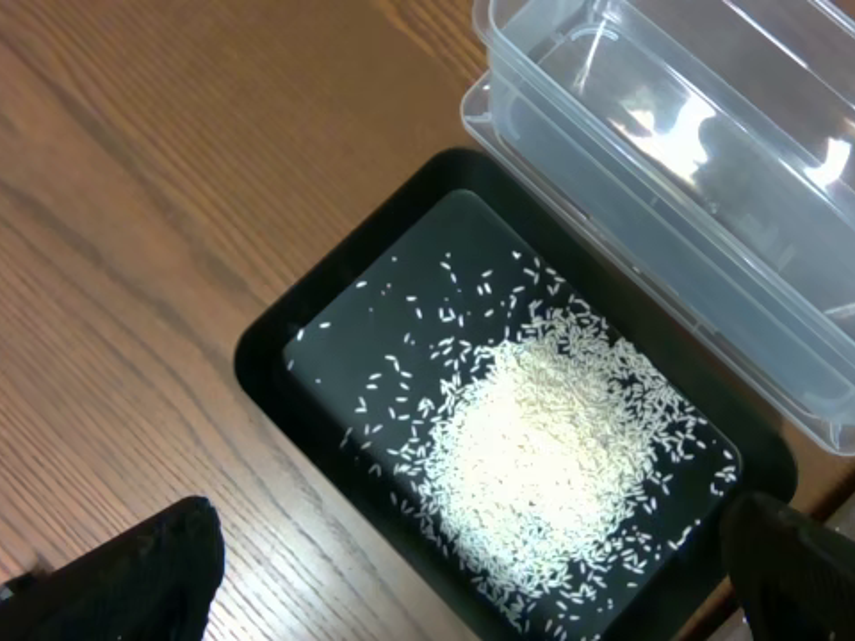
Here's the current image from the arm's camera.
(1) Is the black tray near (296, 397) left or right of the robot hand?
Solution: left
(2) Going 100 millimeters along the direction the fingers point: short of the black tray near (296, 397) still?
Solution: Yes
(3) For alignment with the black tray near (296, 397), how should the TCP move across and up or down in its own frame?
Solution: Left by 100 millimeters, down by 116 millimeters
